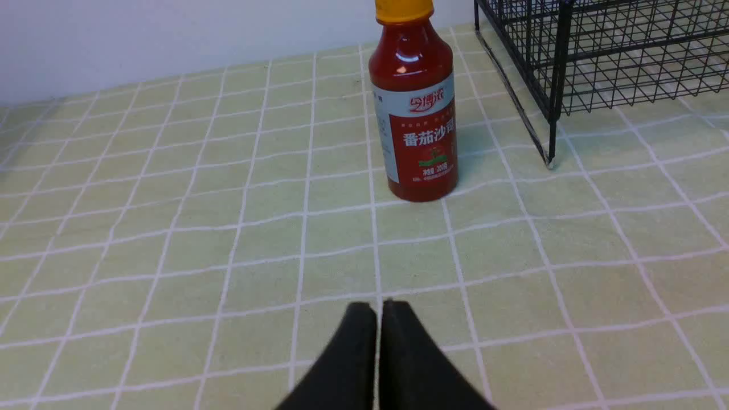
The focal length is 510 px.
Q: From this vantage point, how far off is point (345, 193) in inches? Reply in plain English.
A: Judging by eye, point (345, 193) is 14.6 inches from the camera.
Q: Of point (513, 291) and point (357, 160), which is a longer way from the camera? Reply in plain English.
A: Out of point (513, 291) and point (357, 160), the one further from the camera is point (357, 160).
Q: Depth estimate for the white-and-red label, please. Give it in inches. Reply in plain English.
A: The white-and-red label lies at roughly 12.3 inches from the camera.
